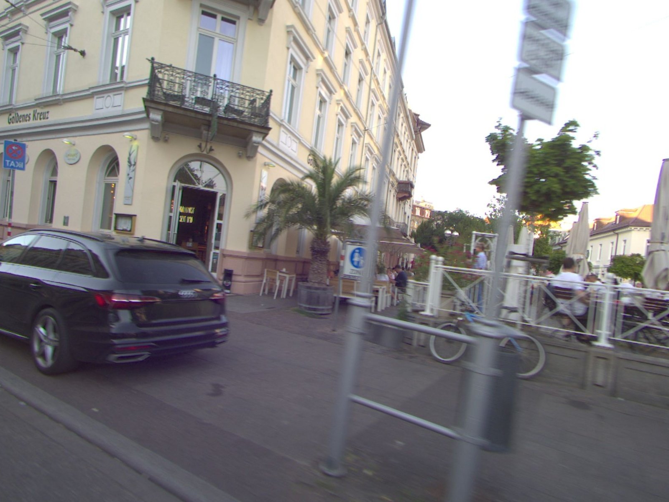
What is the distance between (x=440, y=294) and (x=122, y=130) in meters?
10.1

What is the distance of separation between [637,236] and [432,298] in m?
49.9

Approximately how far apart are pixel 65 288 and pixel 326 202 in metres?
6.91

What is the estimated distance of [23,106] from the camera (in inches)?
594

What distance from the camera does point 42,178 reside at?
1486cm

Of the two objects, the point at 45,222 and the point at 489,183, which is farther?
the point at 45,222

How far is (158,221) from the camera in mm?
11368

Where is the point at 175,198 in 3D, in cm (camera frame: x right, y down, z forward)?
(-422, -135, 1098)

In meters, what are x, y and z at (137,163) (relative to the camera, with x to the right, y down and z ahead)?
(-5.40, -2.29, 11.33)

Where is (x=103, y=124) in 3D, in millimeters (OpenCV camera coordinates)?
(-6818, -3559, 12202)

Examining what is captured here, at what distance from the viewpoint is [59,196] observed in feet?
44.4

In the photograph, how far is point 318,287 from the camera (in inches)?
421

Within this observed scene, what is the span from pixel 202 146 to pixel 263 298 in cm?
454

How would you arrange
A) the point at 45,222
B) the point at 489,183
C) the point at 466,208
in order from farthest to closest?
the point at 466,208
the point at 45,222
the point at 489,183

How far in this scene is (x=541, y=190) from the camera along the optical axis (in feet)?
21.5

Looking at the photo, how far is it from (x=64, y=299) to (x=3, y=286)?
135cm

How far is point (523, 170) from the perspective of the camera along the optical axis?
7.57ft

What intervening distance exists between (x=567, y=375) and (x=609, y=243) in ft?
182

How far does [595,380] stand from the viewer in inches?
218

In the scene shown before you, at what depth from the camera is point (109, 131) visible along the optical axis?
12241mm

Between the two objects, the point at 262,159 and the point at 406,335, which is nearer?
the point at 406,335

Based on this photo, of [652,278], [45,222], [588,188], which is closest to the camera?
[588,188]

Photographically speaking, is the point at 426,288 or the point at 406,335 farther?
the point at 426,288
